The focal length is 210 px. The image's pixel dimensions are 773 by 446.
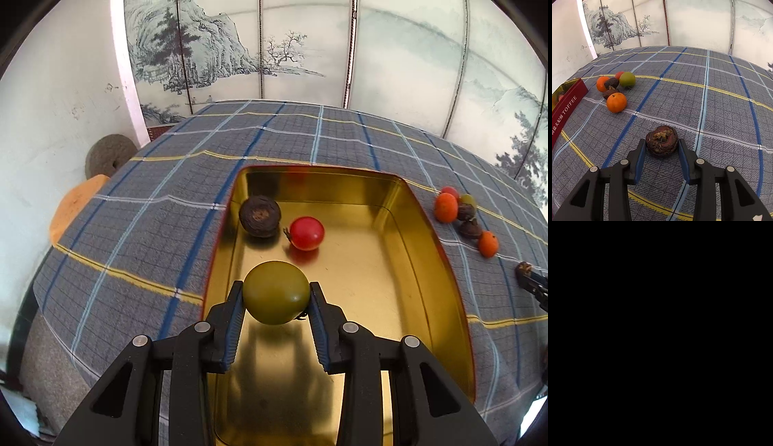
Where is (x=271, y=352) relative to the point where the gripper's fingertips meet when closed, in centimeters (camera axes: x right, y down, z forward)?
(-0.3, 5.3, 0.6)

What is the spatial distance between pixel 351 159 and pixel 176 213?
26.4 cm

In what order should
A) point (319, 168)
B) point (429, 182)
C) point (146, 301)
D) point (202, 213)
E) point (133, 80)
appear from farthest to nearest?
point (133, 80) → point (429, 182) → point (202, 213) → point (319, 168) → point (146, 301)

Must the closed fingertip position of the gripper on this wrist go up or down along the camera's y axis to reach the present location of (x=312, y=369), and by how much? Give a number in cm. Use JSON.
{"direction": "down", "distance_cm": 6.5}

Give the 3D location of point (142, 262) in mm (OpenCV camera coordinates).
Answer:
(-137, 31, 185)

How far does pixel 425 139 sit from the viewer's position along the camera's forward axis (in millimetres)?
419

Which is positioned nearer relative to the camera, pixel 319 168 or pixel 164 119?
pixel 319 168

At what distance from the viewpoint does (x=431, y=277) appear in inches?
5.68

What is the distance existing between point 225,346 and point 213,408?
0.087 meters

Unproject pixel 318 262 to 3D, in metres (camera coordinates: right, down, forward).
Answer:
(0.039, 0.027, 0.186)

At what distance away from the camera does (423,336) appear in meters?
0.133

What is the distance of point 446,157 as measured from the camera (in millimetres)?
357

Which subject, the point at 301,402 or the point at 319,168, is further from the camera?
the point at 319,168

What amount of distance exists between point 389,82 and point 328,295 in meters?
0.910

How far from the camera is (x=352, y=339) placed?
2.58 inches

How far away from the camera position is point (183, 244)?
20.1 cm

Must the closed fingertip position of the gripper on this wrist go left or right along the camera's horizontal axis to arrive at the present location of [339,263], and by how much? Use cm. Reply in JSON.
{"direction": "right", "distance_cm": 5.9}

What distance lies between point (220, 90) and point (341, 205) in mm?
1195

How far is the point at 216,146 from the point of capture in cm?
33.1

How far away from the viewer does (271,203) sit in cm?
19.7

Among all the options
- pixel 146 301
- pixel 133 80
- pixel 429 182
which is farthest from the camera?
pixel 133 80

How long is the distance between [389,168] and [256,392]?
13.52 inches

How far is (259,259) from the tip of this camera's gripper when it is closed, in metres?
0.061

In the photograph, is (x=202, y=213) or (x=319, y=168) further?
(x=202, y=213)

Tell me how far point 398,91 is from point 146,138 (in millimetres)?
1744

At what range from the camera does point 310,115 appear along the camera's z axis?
0.440 meters

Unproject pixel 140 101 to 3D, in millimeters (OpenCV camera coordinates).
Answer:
(-1021, -980, 1125)
